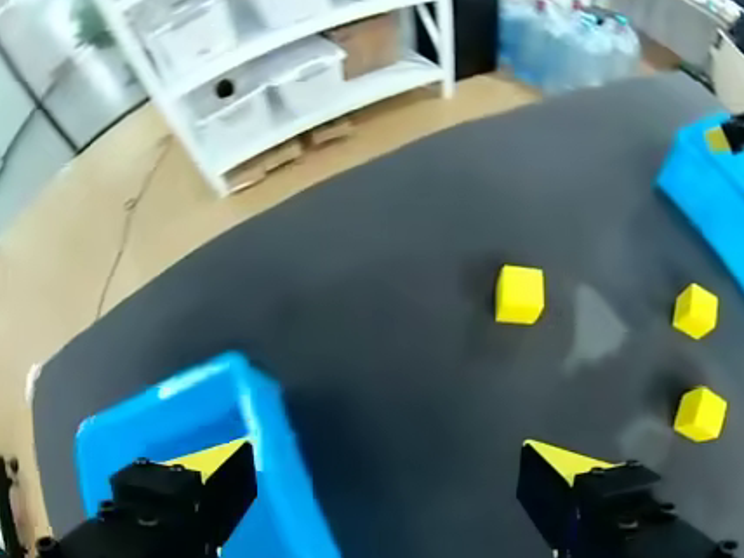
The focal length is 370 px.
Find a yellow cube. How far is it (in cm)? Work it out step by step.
Location: (520, 287)
Edge pixels: (519, 266), (519, 322)
Apparent size = 322 - 266 = 56 px
Real size ~ 4.0 cm
Depth = focal length * real size / apparent size = 370 * 4.0 / 56 = 26.4 cm
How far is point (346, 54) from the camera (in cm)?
126.3
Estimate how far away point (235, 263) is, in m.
0.323
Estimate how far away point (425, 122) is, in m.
1.441
